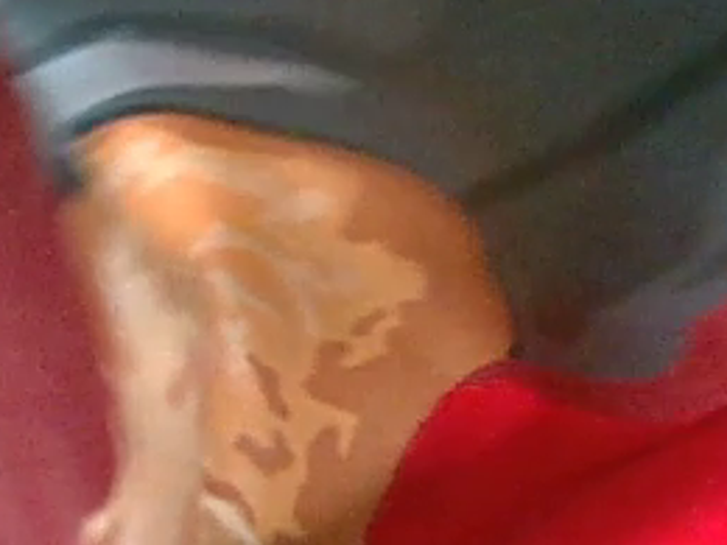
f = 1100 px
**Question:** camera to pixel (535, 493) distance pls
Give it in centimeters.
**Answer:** 9.8 cm

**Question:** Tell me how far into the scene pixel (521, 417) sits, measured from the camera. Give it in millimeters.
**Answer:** 98 mm

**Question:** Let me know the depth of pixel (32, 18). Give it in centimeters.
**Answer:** 8.4 cm

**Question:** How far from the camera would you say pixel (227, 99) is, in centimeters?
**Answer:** 9.0 cm

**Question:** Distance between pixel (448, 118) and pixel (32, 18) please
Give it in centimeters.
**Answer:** 3.6 cm

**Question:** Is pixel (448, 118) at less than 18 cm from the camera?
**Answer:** yes

